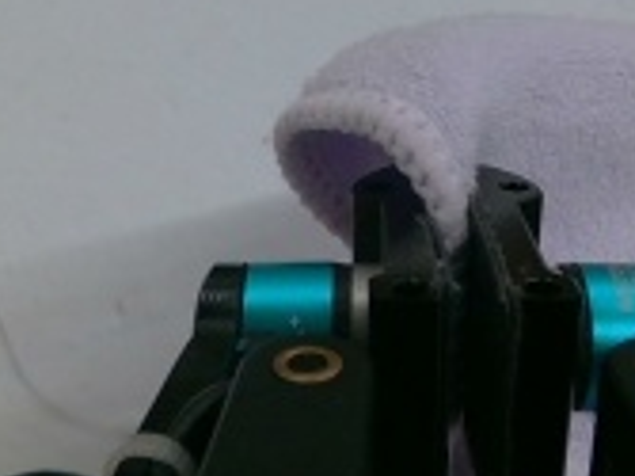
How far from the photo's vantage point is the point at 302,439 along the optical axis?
65 millimetres

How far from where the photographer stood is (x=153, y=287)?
175 millimetres

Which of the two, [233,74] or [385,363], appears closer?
[385,363]

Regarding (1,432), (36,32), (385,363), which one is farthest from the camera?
(36,32)

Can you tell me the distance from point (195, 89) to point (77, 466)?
0.097m

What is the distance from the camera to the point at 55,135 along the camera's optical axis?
191mm

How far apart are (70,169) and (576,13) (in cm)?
16.7

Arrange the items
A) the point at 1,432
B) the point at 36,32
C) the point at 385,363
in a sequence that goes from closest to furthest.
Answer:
1. the point at 385,363
2. the point at 1,432
3. the point at 36,32

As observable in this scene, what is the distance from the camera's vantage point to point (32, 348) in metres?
0.163

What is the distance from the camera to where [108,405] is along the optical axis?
16.0 centimetres

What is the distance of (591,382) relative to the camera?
82 mm

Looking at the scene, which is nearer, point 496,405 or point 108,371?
point 496,405

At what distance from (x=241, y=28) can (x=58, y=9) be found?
0.047m

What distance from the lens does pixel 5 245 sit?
0.173 m

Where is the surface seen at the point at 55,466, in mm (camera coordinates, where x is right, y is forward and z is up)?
(-47, 152, -40)

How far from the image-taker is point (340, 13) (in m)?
0.235

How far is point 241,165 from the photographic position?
19.7cm

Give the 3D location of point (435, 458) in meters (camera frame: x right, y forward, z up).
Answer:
(0.012, 0.085, -0.022)

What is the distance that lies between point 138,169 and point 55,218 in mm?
22

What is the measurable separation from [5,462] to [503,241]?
10.4cm

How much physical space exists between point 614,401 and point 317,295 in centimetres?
3.1

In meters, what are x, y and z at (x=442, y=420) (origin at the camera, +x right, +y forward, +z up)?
(0.013, 0.085, -0.019)
